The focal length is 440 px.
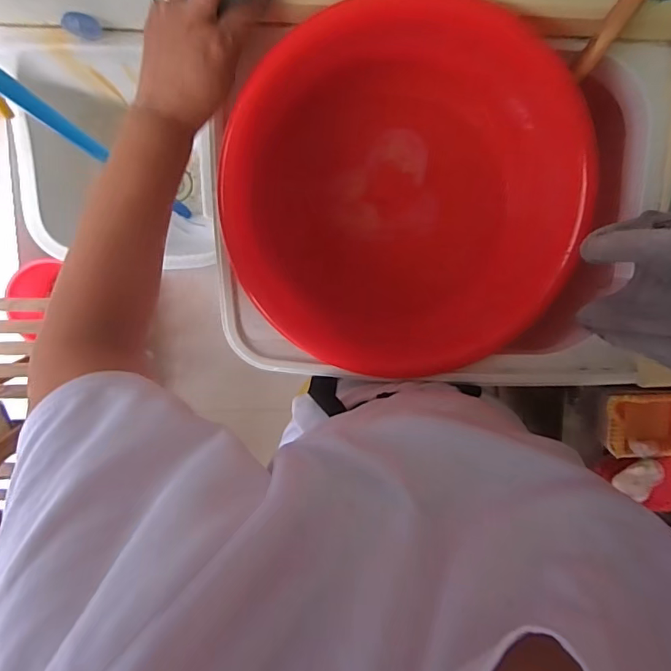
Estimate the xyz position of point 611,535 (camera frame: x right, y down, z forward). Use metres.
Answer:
(0.165, 0.116, 0.270)

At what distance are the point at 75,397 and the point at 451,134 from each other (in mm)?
456

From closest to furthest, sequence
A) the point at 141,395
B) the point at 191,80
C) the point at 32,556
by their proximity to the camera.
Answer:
the point at 32,556 < the point at 141,395 < the point at 191,80

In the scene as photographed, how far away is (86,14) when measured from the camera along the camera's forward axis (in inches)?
25.56

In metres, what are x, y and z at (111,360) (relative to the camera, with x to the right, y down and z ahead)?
(-0.171, 0.016, 0.349)

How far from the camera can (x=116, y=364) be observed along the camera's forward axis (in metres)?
0.35

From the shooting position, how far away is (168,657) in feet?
0.55

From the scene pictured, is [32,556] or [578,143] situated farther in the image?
[578,143]

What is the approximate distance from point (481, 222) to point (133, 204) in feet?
1.24

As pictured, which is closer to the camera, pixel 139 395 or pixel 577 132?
pixel 139 395

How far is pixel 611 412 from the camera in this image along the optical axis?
565 mm

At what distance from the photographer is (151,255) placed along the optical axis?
37.5cm

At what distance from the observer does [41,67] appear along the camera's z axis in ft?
2.45

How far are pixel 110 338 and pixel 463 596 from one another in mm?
294

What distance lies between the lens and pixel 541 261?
0.48 m

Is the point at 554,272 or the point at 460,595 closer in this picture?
the point at 460,595

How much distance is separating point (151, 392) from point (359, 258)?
0.32 meters

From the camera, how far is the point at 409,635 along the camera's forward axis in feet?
0.66

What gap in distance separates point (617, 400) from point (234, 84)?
574mm

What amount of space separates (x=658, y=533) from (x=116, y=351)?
0.39 m

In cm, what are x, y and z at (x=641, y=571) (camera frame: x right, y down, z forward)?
(16.8, 12.6, 25.0)

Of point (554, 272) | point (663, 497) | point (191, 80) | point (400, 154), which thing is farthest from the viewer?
point (663, 497)

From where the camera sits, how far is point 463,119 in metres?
0.48
